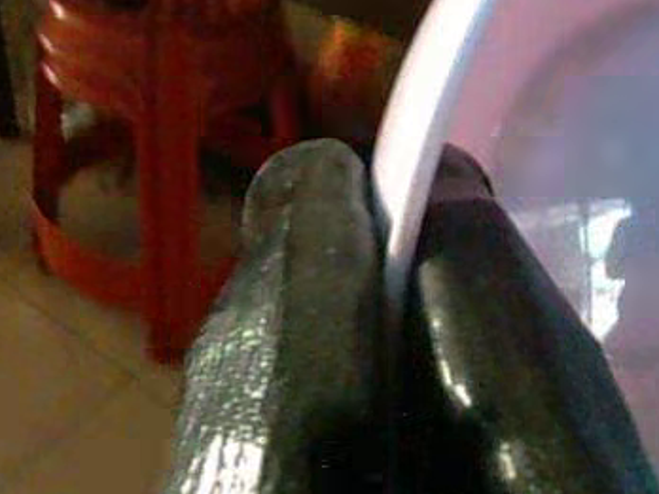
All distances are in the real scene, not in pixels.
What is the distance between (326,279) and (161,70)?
80.3 cm

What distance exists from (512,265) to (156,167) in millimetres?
843

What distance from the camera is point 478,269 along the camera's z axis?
0.215ft

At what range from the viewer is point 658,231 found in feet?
0.448

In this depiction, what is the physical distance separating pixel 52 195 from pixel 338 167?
41.58 inches

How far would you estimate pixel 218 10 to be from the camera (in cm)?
85.8

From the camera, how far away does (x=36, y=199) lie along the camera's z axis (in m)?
1.047

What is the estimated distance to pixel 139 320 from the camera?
43.18 inches

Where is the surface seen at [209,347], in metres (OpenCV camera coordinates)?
(-0.010, 0.008, 0.063)

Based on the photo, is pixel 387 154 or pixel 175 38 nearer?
pixel 387 154

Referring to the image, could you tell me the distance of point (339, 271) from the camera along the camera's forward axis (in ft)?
0.210

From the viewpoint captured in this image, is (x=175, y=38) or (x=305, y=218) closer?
(x=305, y=218)

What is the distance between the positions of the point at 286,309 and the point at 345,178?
19 millimetres

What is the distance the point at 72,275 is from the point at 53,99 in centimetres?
23.0

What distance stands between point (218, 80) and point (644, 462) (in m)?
0.829

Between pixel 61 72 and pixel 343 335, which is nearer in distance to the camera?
pixel 343 335

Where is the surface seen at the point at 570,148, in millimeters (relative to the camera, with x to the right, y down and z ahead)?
(41, -17, 127)

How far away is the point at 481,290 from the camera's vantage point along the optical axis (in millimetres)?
64

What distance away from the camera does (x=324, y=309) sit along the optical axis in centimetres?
6.1

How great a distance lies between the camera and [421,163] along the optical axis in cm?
6.9

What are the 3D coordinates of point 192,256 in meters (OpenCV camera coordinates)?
(-0.170, 0.010, 0.958)
